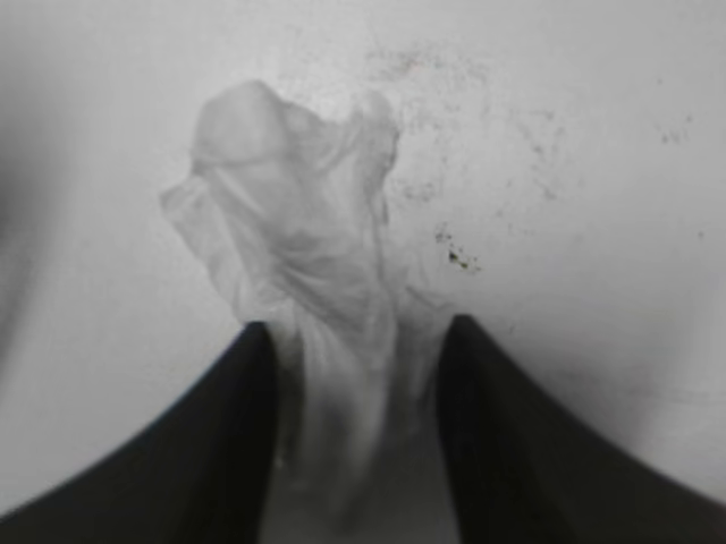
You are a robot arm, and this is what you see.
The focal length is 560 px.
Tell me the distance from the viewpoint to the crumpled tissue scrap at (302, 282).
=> about 10.4 centimeters
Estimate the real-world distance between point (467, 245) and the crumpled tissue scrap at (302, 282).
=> about 3.2 centimeters
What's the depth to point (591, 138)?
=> about 10.5 centimeters
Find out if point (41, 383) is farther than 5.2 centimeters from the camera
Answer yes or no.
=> yes
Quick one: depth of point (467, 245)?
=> about 10.3 centimeters
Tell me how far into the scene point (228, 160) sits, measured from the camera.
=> about 10.3 centimeters
